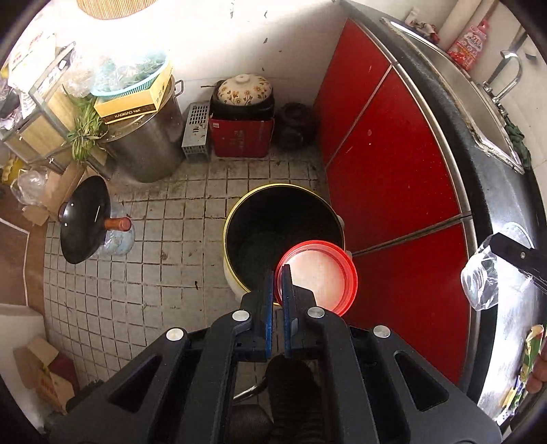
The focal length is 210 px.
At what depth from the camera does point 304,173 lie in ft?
3.35

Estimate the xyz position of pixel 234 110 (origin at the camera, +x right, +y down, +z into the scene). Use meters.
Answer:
(-0.156, -0.437, 0.728)

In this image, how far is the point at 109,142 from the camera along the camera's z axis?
552 mm

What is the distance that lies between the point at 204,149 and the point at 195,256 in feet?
1.58

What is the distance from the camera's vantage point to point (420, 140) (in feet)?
1.05

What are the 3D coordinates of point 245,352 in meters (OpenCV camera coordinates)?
(-0.010, 0.048, 0.066)

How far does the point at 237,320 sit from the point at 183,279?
33.75 inches

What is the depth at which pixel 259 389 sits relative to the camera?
66.0 centimetres

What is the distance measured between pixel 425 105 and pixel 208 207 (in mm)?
887

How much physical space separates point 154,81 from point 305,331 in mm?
761

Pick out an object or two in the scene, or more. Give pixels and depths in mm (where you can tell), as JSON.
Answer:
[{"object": "yellow box", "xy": [132, 104], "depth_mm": 499}, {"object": "steel pot", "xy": [147, 147], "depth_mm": 695}, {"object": "red pouch", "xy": [467, 43]}]

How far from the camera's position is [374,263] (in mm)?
529

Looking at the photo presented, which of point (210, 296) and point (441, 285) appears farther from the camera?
point (210, 296)

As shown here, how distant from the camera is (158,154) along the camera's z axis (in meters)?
0.78

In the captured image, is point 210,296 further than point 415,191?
Yes

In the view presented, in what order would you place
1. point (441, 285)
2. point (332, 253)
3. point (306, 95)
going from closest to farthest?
point (332, 253)
point (441, 285)
point (306, 95)

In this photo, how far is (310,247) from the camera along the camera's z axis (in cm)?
13.2

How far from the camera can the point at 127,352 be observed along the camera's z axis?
673 mm
